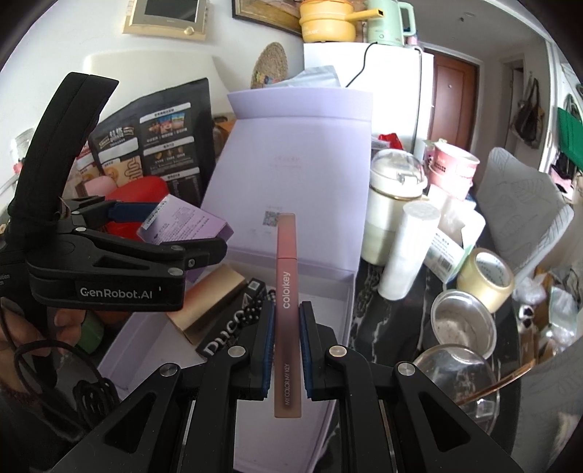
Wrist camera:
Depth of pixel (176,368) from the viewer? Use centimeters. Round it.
Depth: 6 centimetres.

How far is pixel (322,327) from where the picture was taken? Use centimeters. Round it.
I'd estimate 10 centimetres.

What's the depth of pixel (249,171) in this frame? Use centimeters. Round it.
Its depth is about 30 centimetres.

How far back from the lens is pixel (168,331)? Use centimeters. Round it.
The camera is 24 centimetres from pixel (168,331).

